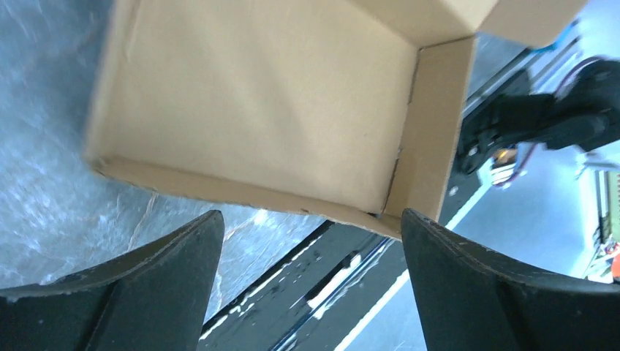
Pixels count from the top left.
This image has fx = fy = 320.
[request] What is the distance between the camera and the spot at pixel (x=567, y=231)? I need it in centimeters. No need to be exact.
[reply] 65 centimeters
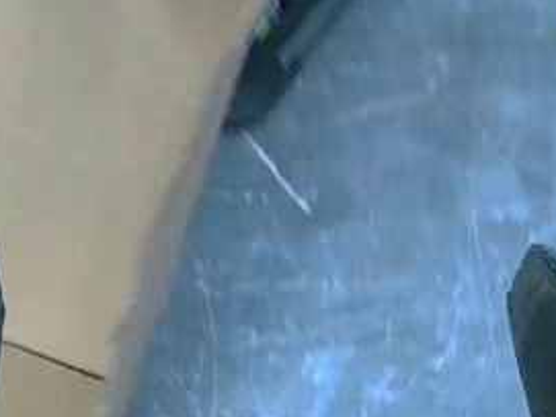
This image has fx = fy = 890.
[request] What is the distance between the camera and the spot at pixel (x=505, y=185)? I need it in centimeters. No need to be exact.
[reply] 41 centimeters
